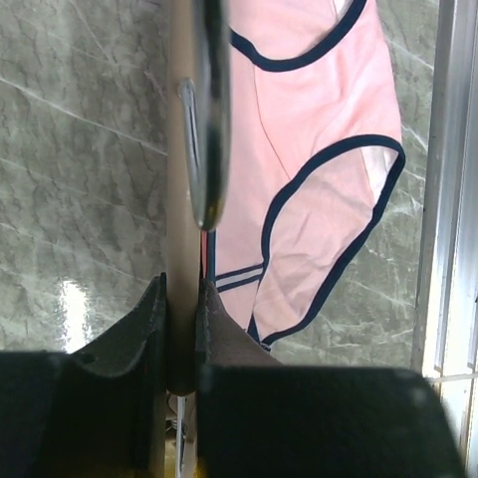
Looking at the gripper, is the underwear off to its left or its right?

right

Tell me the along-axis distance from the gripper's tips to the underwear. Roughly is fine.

118 mm

